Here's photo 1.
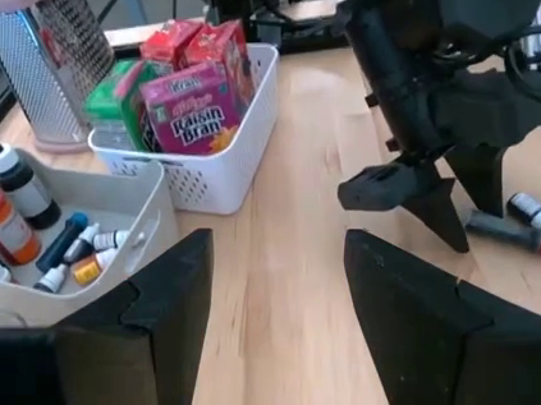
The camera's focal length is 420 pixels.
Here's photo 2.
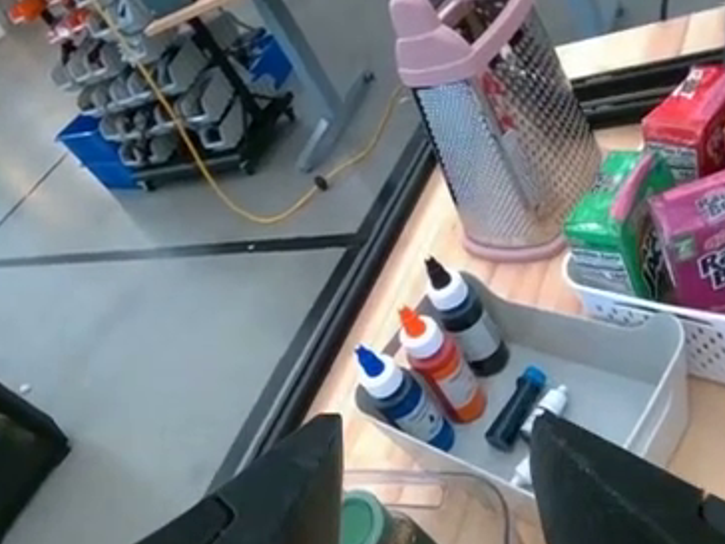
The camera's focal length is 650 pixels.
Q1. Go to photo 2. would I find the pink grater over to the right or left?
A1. right

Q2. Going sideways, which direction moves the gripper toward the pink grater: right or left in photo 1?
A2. left

